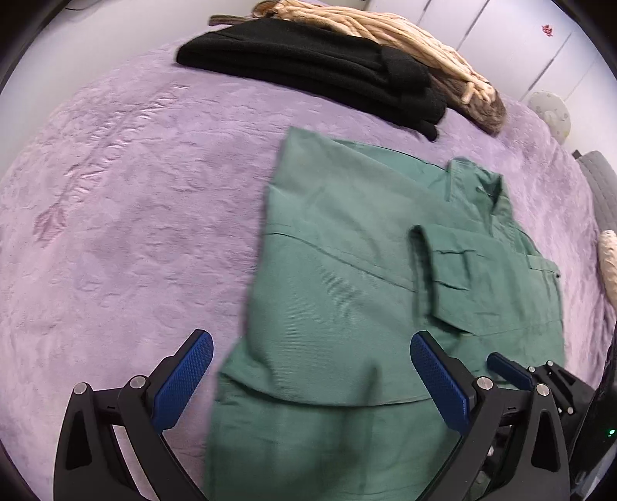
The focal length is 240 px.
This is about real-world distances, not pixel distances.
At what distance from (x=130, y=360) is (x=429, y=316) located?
0.215m

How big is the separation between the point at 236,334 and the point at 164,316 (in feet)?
0.160

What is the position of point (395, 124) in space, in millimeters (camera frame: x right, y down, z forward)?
(129, -205, 297)

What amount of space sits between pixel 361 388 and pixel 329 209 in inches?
4.90

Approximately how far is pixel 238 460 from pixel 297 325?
96 millimetres

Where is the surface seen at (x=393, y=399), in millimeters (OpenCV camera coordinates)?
(57, 94, 136)

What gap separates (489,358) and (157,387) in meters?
0.242

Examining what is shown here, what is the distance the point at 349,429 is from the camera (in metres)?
0.127

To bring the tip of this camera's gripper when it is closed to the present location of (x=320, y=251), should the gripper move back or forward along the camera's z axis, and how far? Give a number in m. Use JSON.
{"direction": "forward", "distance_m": 0.021}

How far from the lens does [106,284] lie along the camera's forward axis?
0.122 metres

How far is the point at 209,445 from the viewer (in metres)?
0.102

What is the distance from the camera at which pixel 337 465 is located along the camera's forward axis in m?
0.114

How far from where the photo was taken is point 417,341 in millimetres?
99

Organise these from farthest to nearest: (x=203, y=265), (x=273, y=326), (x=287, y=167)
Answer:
(x=287, y=167) > (x=203, y=265) > (x=273, y=326)

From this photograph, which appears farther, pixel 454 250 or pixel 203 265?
pixel 454 250

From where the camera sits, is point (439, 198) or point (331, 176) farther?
point (439, 198)

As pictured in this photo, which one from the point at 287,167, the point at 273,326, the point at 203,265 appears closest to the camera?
the point at 273,326

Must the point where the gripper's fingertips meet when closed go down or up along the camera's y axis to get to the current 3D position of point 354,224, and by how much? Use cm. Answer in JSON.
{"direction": "up", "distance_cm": 6.2}

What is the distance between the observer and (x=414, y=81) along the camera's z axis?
0.230m

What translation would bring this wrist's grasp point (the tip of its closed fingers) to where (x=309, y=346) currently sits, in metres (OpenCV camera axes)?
(0.000, 0.014, 0.002)

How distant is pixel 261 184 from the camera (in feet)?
0.596

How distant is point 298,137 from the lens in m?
0.193

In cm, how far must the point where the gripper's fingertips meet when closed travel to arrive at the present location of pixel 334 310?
2.1

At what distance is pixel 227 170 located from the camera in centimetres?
17.9

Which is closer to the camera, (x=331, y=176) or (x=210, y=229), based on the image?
(x=210, y=229)

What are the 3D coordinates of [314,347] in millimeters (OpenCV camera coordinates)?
(3, 50, 133)

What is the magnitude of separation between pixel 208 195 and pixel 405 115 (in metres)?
0.299
